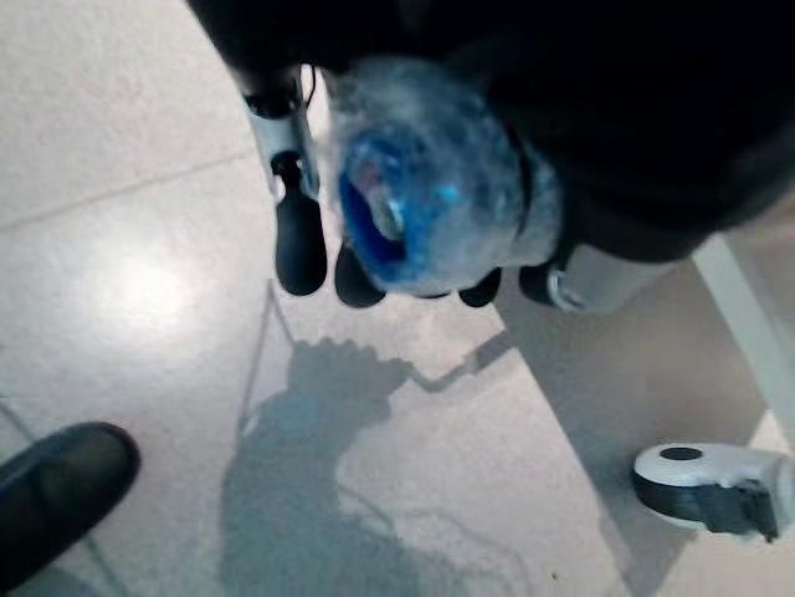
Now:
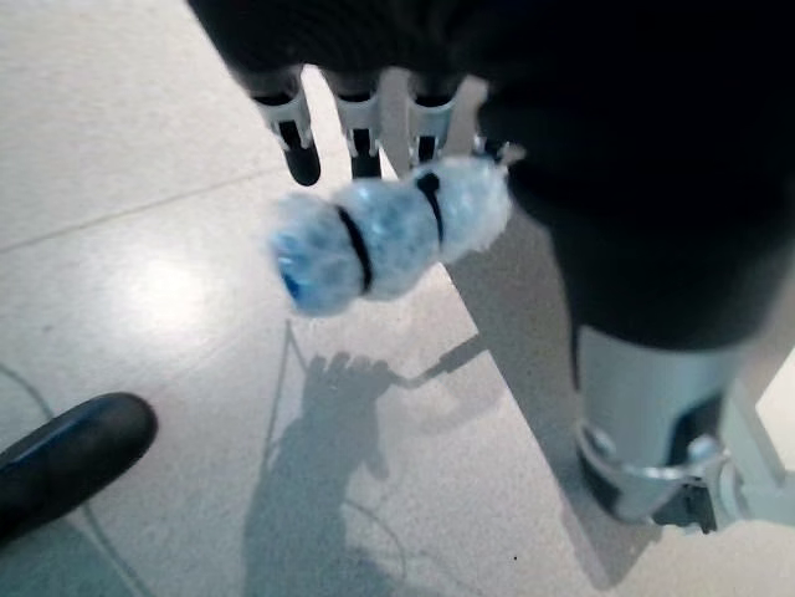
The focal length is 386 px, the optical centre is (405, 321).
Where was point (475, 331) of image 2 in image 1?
[502, 328]
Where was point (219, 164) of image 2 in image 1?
[204, 141]
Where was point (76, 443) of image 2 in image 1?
[38, 490]
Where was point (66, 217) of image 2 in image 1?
[18, 206]
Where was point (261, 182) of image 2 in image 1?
[256, 161]
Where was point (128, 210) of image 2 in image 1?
[95, 197]
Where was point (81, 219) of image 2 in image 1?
[37, 209]
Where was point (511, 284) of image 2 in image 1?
hidden
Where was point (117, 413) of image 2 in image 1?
[89, 448]
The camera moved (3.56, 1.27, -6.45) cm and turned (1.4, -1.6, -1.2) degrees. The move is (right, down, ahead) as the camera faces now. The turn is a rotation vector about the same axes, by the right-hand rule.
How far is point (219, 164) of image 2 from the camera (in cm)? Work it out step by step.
Match in image 1: (204, 141)
Lens distortion: small
With the camera's turn undone = (204, 141) rotated by (-1.4, 1.6, 1.2) degrees = (223, 151)
Disparity in y = 151 - 164 = -13 px
Pixels from centre = 151 - 321 = -170 px
Depth = (focal length * move down - pixels from centre * move ahead) / disparity = (386 * 1.27 - (-170) * (-6.45)) / (-13) = (490.22 - 1096.5) / (-13) = -606.28 / (-13) = 46.6 cm
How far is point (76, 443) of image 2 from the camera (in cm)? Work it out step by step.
Match in image 1: (38, 490)
Lens distortion: small
With the camera's turn undone = (38, 490) rotated by (-1.4, 1.6, 1.2) degrees = (51, 489)
Disparity in y = 489 - 443 = 46 px
Pixels from centre = 489 - 321 = 168 px
Depth = (focal length * move down - pixels from centre * move ahead) / disparity = (386 * 1.27 - 168 * (-6.45)) / 46 = (490.22 - (-1083.6)) / 46 = 1573.82 / 46 = 34.2 cm
